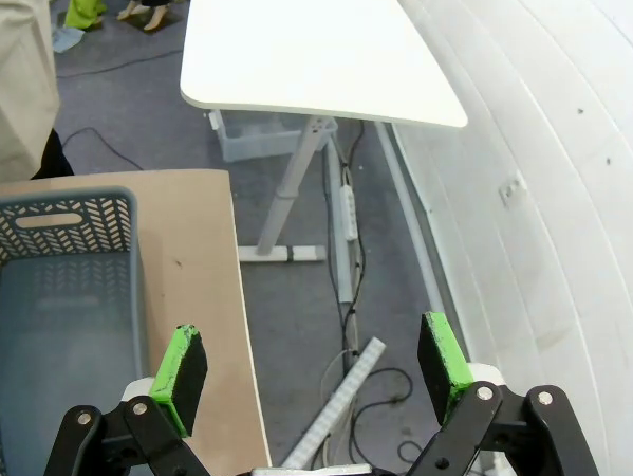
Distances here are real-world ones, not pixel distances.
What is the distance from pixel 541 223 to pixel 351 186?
0.896 metres

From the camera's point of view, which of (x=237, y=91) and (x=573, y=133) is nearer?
(x=237, y=91)

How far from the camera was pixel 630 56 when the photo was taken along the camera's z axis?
70.9cm

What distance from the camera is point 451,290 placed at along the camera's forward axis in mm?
1582

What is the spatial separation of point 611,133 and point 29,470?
4.492ft

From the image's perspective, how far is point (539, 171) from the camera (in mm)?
1093

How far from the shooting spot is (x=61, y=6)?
1804 mm

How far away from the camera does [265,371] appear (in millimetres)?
1297

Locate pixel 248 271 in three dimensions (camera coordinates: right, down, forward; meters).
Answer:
(-0.255, 0.125, 1.445)

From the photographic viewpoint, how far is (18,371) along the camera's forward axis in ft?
1.087

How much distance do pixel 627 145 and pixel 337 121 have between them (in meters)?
1.424

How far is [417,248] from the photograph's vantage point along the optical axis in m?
1.694

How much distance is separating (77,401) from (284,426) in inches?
39.87

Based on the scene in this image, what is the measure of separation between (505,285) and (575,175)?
0.485 metres

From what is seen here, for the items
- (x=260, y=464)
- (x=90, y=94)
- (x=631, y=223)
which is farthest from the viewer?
(x=90, y=94)

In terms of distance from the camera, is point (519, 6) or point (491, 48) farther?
point (491, 48)

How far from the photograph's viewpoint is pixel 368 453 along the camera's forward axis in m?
1.249

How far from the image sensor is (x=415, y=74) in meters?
0.796

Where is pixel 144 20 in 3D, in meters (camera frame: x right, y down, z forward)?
(-1.038, -1.310, 1.916)

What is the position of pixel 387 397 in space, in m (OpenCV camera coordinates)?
(0.267, 0.602, 1.368)

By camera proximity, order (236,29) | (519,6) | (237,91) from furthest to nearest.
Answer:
(519,6)
(236,29)
(237,91)

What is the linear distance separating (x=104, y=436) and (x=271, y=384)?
1284 millimetres

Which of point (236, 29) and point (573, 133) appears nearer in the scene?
point (236, 29)
